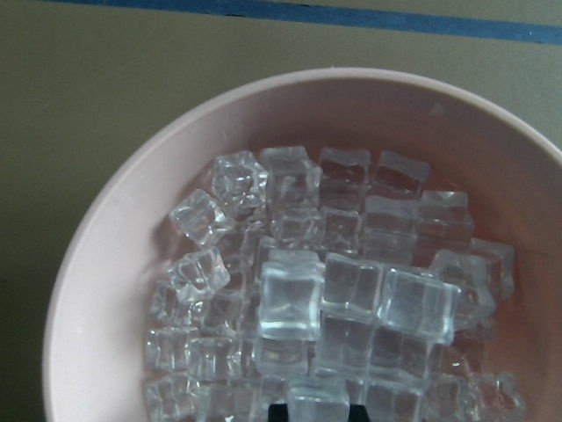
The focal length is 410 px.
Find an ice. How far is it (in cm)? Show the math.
Pixel: (198, 215)
Edge pixels: (185, 199), (219, 238)
Size in the image = √((219 − 185)² + (238 − 199)²) = 52 px
Actual size ≈ 2.3 cm
Distance from the camera = focal length × actual size ÷ size in the image = 410 × 2.3 ÷ 52 = 18.1 cm
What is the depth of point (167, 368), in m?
0.18
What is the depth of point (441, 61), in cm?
22.7
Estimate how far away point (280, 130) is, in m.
0.17
